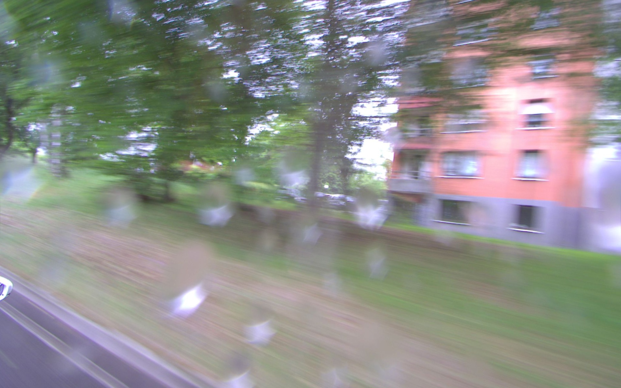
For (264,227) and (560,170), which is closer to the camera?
(264,227)

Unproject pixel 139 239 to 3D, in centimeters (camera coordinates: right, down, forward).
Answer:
(-310, 63, 573)

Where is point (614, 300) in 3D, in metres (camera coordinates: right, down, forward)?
(3.61, 1.13, 3.81)

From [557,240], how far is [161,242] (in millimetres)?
21051

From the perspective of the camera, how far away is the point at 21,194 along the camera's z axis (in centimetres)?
1054

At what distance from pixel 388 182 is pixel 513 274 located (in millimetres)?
17101

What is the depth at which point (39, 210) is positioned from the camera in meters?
8.11

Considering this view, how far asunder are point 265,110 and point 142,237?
343 cm

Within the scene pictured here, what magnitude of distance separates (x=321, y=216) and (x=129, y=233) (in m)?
4.25

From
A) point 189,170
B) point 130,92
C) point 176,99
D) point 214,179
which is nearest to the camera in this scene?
point 176,99

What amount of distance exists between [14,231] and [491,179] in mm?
19960

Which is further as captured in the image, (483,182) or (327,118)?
(483,182)

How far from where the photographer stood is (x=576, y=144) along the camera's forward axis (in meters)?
7.14

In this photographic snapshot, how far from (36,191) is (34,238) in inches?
262

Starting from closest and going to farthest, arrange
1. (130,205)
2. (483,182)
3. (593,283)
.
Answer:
(593,283), (130,205), (483,182)

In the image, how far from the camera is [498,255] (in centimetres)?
617

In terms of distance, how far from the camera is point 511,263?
5633 mm

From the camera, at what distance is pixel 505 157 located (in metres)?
17.8

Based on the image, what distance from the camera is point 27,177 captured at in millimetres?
12788

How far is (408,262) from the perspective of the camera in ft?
17.6

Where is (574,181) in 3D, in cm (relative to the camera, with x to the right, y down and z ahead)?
(1487, -113, 1805)

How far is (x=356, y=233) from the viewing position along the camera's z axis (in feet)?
24.8

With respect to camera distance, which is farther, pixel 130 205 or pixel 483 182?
pixel 483 182
